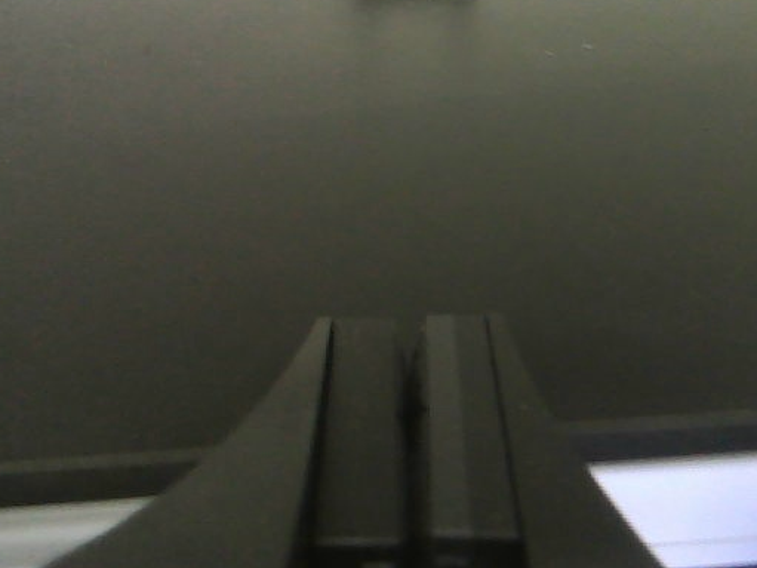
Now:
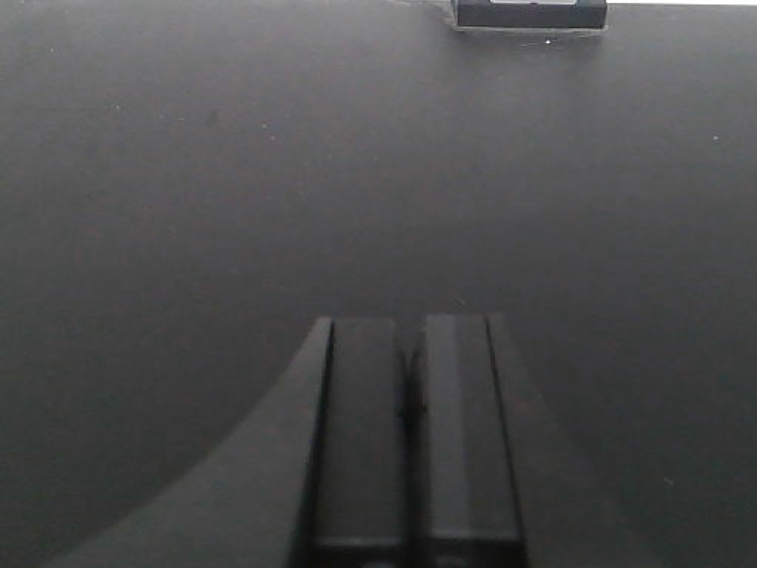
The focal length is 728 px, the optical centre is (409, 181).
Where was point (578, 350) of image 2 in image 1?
[419, 173]
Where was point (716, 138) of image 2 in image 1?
[549, 51]
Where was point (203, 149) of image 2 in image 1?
[139, 69]
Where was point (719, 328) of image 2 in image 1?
[521, 157]
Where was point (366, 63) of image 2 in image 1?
[275, 10]
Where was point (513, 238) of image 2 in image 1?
[382, 115]
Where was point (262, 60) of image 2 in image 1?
[187, 10]
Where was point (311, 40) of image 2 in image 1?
out of view
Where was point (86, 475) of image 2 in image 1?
[66, 247]
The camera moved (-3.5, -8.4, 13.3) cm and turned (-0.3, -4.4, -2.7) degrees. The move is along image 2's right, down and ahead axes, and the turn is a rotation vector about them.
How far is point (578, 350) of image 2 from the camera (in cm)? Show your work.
Match in image 1: (419, 173)
Lens distortion: small
Corrected for the turn = (419, 173) rotated by (0.3, 4.4, 2.7) degrees = (476, 171)
Shift in y = 171 - 350 = -179 px
Pixels from centre = 171 - 181 = -10 px
Depth = (focal length * move down - pixels from centre * move ahead) / shift = (728 * (-8.4) - (-10) * 13.3) / (-179) = (-6115.2 - (-133)) / (-179) = -5982.2 / (-179) = 33.4 cm
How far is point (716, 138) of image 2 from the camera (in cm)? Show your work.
Match in image 1: (549, 51)
Lens distortion: small
Corrected for the turn = (549, 51) rotated by (0.3, 4.4, 2.7) degrees = (614, 53)
Shift in x = 614 - 716 = -102 px
Pixels from centre = 614 - 409 = 205 px
Depth = (focal length * move right - pixels from centre * move ahead) / shift = (728 * (-3.5) - 205 * 13.3) / (-102) = (-2548 - 2726.5) / (-102) = -5274.5 / (-102) = 51.7 cm
